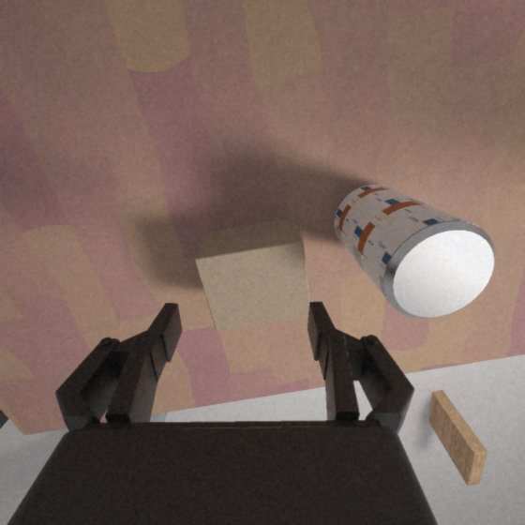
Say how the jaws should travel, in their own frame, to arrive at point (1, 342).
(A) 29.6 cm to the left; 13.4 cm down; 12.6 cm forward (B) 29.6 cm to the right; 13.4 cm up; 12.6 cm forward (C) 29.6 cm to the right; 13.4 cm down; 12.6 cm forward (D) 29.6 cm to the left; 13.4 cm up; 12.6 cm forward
(A)
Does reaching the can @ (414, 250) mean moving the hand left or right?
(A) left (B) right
(B)
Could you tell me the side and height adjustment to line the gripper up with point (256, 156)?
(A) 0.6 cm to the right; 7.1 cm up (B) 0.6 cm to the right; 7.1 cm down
(A)
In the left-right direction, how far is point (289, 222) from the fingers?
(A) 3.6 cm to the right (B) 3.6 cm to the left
(A)
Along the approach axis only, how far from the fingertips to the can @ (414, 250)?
1.6 cm
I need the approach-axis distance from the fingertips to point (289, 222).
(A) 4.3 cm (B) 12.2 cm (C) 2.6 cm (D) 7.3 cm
(B)
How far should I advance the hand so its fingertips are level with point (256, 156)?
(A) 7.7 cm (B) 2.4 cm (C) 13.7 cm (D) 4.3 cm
(C)
